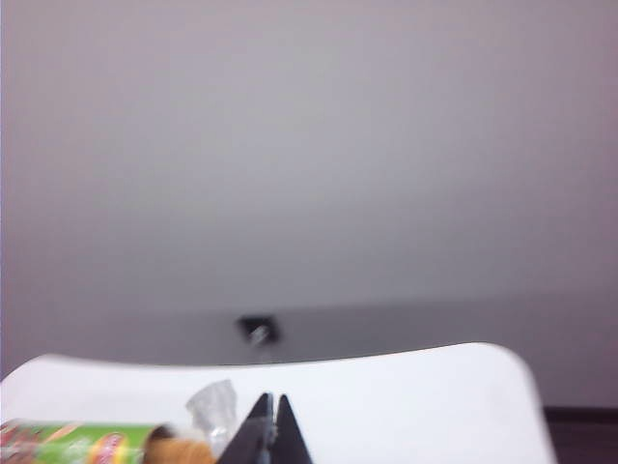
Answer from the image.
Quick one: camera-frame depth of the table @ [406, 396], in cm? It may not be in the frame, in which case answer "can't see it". Around 48 cm.
